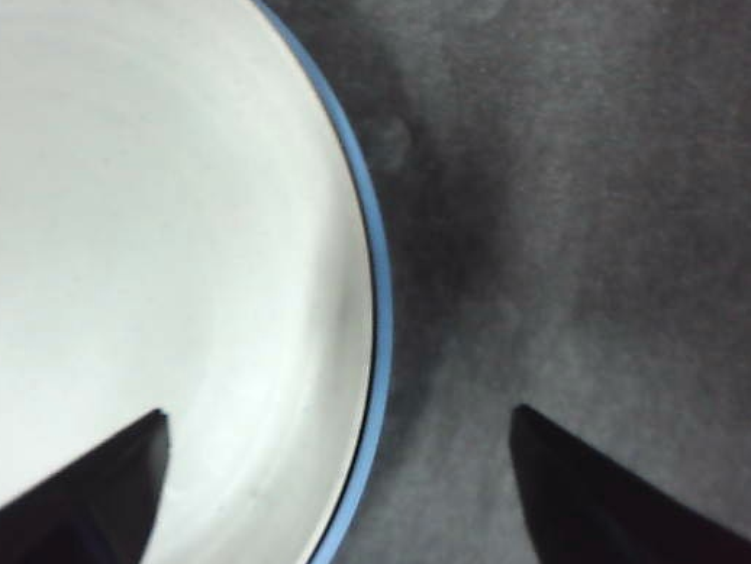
Say how far the tool tip is from the white plate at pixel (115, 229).
Answer:
98 millimetres.
